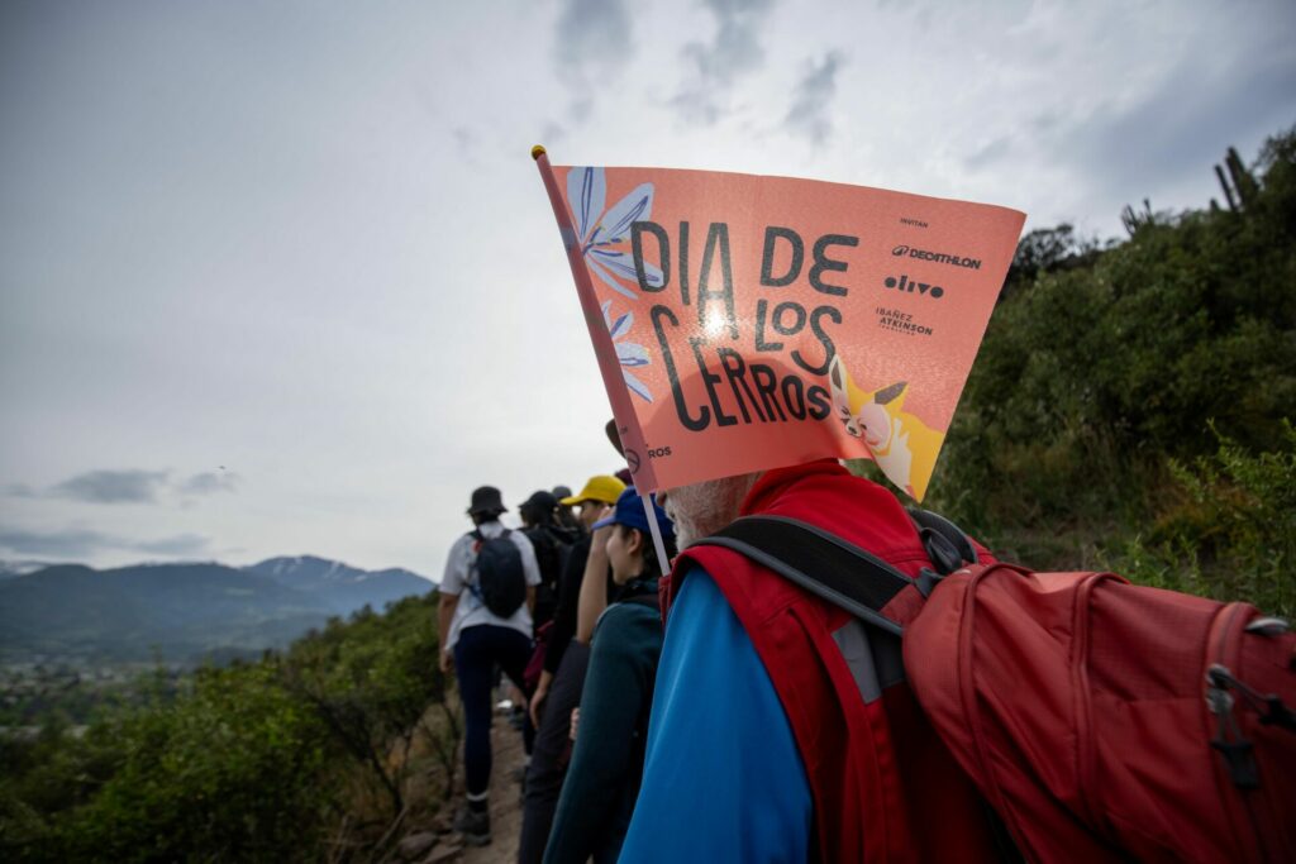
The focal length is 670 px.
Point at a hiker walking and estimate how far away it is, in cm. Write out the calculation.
Position in the image: (485, 636)
Endpoints: (472, 844), (492, 488)
Apparent size = sqrt((492 - 472)^2 + (844 - 488)^2) = 357 px
Physical size ≈ 185.7 cm
Distance from the camera = focal length * physical size / apparent size = 670 * 185.7 / 357 = 348.5 cm
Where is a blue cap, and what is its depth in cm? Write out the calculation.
Position in the image: (638, 515)
Endpoints: (613, 509), (673, 525)
Apparent size = sqrt((673 - 613)^2 + (525 - 509)^2) = 62 px
Physical size ≈ 20.2 cm
Distance from the camera = focal length * physical size / apparent size = 670 * 20.2 / 62 = 218.3 cm
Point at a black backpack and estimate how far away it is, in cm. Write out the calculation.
Position in the image: (499, 574)
Endpoints: (492, 538), (506, 616)
Apparent size = sqrt((506 - 492)^2 + (616 - 538)^2) = 79 px
Physical size ≈ 41.4 cm
Distance from the camera = focal length * physical size / apparent size = 670 * 41.4 / 79 = 351.1 cm
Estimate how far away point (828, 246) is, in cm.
140.1
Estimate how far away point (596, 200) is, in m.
1.351
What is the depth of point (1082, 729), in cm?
96.9
